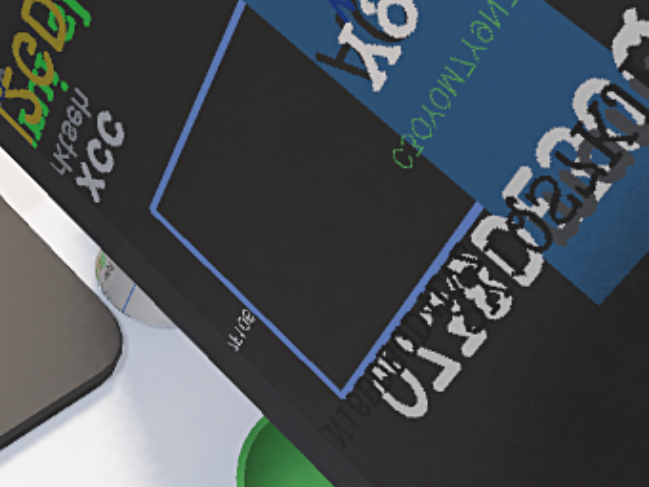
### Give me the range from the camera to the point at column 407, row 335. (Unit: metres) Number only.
0.27

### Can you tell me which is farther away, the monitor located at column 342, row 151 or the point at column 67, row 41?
point at column 67, row 41

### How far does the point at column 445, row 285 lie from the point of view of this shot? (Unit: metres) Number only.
0.26

